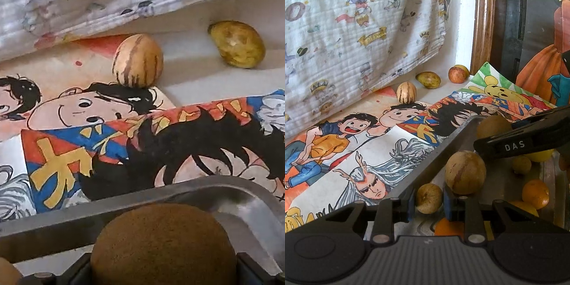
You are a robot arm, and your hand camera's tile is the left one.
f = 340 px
From where the picture was taken, the brown kiwi near (162,265) is about 0.12 m away.
A gripper closing on the striped tan fruit near (138,60) needs an opening of about 0.05 m.
